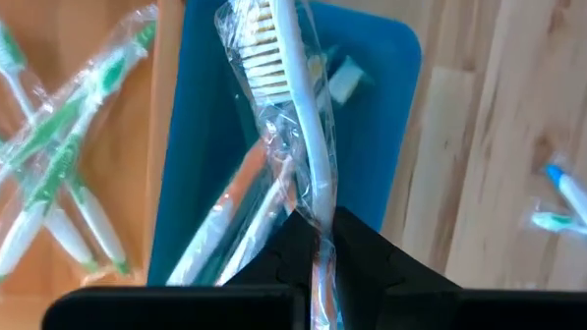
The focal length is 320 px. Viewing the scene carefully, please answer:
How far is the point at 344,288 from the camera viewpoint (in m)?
0.08

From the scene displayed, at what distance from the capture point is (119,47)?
20.4 cm

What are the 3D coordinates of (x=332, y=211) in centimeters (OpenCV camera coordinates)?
(1.2, 1.4, 9.7)

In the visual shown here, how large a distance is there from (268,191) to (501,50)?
21.3 cm

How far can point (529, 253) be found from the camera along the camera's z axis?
0.27 m

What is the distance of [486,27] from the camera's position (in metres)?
0.24

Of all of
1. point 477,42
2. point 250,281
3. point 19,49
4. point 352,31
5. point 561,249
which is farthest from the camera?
point 561,249

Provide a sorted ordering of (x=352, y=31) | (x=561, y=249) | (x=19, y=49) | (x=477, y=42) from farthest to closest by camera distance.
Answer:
(x=561, y=249)
(x=477, y=42)
(x=19, y=49)
(x=352, y=31)

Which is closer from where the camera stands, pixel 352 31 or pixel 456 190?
pixel 352 31

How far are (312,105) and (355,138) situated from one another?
0.447ft

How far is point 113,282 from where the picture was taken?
0.757 feet

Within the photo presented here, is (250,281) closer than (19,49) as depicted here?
Yes

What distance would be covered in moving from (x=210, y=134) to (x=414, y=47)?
0.14 m

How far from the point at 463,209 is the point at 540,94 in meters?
0.11

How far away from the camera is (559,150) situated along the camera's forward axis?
0.26 meters

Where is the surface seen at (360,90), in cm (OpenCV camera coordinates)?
(4.5, -5.0, 21.8)

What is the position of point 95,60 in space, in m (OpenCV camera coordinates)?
(-0.129, -0.069, 0.207)

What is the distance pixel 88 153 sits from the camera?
0.22 m

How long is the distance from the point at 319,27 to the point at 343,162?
0.308ft

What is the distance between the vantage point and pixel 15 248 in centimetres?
20.5

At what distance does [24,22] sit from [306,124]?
22.1 centimetres

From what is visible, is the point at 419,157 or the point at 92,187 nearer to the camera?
the point at 92,187

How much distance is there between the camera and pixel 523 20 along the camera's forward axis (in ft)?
0.81
